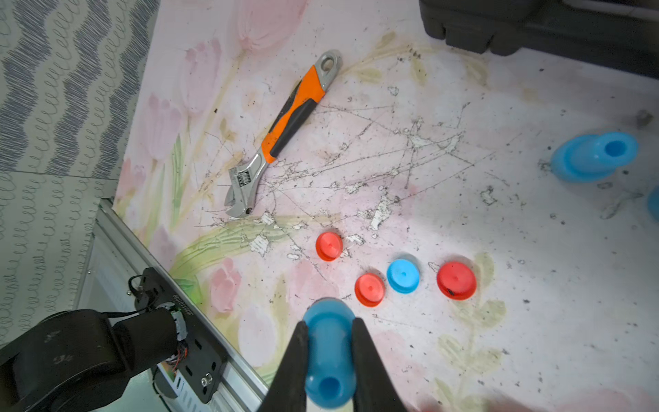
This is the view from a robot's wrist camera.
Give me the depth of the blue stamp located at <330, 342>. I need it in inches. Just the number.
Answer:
3.3
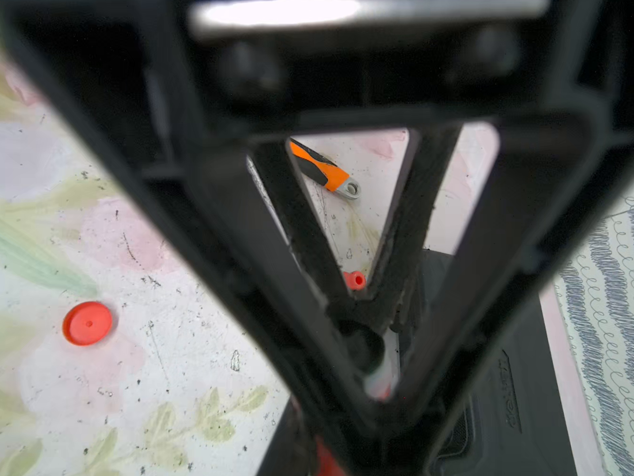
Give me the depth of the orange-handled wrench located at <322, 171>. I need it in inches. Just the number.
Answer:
13.3
